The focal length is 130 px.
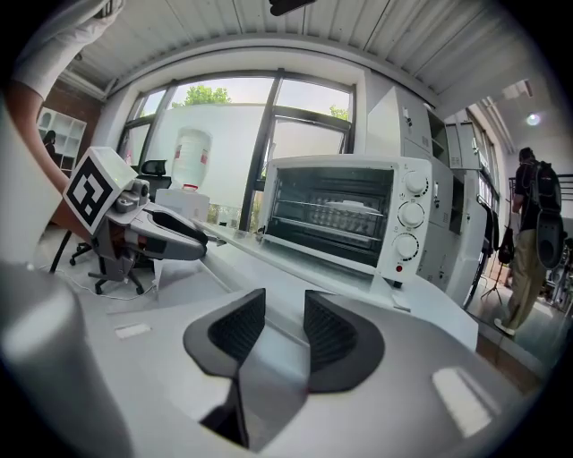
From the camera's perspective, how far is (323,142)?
4.379 feet

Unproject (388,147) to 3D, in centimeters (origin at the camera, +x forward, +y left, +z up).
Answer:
(66.2, -66.8, 48.8)

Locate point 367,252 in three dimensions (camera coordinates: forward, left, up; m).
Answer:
(0.276, -0.193, -0.065)

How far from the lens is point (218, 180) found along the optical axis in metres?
1.33

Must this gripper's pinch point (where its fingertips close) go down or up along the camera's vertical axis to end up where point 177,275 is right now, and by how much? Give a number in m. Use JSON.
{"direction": "down", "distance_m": 0.024}

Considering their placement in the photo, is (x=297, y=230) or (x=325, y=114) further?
(x=325, y=114)

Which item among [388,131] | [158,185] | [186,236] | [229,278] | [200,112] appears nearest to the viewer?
[186,236]

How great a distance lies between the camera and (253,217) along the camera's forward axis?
54.22 inches

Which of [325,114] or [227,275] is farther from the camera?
[325,114]

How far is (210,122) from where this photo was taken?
1.26 m

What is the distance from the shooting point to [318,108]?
1.25 meters

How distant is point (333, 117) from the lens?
46.82 inches

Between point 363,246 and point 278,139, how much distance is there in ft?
4.85

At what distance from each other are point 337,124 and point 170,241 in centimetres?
168.8

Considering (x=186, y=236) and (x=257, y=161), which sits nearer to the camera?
(x=186, y=236)

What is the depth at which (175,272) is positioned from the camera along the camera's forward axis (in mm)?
173

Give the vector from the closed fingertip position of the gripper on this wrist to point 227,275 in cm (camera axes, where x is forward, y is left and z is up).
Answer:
(8.9, 7.8, -2.8)

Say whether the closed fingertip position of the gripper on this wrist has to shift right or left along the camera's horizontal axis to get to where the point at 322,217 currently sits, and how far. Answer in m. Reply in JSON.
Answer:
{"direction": "right", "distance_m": 0.114}

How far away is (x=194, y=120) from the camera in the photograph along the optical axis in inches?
49.33

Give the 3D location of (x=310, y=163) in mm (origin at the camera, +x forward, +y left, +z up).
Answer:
(331, -72, 158)

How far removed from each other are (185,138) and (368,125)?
1.45 m

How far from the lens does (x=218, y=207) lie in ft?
4.57

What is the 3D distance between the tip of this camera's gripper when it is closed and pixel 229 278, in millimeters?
112

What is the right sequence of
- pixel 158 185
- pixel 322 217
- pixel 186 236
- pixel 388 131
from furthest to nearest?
1. pixel 158 185
2. pixel 388 131
3. pixel 322 217
4. pixel 186 236

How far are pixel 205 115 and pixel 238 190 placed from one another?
1.09 meters

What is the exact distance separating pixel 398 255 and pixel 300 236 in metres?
0.24

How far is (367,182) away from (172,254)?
414mm
